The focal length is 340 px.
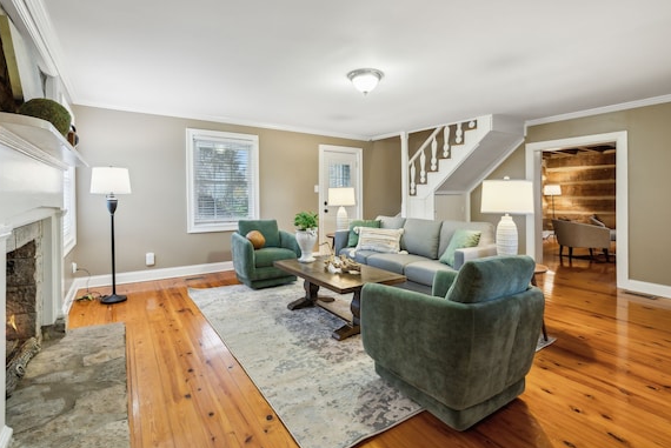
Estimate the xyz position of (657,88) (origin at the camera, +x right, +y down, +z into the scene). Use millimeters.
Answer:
(3510, -1480, 3666)

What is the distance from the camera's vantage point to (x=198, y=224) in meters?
4.98

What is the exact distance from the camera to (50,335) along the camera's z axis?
107 inches

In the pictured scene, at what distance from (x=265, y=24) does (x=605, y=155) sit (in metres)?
8.50

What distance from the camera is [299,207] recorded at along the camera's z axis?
586cm

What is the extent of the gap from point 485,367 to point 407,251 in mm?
2669

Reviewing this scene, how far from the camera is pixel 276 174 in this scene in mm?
5583

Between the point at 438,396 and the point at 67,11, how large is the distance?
3.20 meters

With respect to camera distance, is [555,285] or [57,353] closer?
[57,353]

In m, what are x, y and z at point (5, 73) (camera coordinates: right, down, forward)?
(-1.86, -0.85, 1.87)

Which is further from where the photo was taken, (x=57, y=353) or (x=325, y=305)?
(x=325, y=305)

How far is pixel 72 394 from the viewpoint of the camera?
202 cm

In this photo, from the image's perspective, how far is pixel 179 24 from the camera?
2308 mm

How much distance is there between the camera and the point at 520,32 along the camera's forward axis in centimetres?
242

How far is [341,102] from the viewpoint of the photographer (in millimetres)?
4265

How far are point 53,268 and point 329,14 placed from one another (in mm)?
2868

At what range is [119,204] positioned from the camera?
4.39 m

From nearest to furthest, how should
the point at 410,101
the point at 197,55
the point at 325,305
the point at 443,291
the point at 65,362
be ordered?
the point at 443,291, the point at 65,362, the point at 197,55, the point at 325,305, the point at 410,101

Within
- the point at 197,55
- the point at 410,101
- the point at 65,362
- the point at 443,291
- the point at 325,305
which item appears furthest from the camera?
the point at 410,101

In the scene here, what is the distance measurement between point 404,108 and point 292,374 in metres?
3.67

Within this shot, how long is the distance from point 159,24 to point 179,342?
2.40m

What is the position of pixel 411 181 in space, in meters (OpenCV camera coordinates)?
(1.38, -0.78, 6.15)

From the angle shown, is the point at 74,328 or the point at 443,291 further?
the point at 74,328
